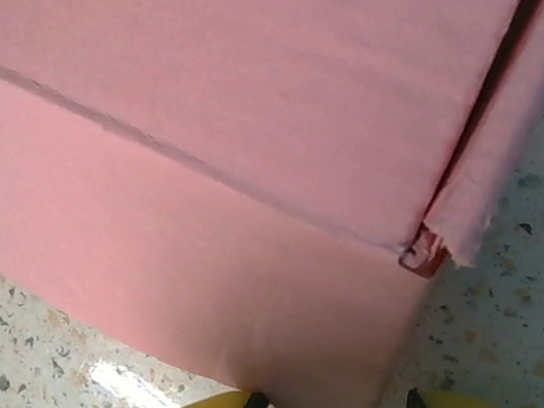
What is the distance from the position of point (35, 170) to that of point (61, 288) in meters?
0.022

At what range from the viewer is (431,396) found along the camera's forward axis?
8.3 cm

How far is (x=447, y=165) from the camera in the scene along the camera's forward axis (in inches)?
2.56

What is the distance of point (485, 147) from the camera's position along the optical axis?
6.4 cm

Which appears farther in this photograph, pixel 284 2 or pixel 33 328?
pixel 33 328

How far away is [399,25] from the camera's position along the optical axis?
68 mm

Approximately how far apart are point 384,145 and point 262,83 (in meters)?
0.018

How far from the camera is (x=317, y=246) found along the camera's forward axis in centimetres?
7.1

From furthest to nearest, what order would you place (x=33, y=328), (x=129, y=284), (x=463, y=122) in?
(x=33, y=328)
(x=129, y=284)
(x=463, y=122)

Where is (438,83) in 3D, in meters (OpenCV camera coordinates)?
(0.021, -0.015, 0.066)

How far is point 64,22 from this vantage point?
0.266ft

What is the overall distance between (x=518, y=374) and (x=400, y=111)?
0.180 feet

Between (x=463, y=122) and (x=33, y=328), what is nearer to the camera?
(x=463, y=122)

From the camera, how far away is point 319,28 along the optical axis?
0.232 ft

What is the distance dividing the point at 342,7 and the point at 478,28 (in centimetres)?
1.7

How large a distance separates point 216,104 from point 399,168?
0.086 ft

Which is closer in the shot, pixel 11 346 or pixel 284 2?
pixel 284 2

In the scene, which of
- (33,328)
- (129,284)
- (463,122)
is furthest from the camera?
(33,328)

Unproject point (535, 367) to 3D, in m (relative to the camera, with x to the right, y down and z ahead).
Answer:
(0.046, 0.029, 0.090)

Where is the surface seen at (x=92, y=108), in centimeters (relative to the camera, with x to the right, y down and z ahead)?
(-2.5, -1.3, 7.9)

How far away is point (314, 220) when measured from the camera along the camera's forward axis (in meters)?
0.070

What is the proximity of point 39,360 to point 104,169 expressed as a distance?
6.6cm

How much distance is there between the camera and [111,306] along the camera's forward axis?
0.306ft
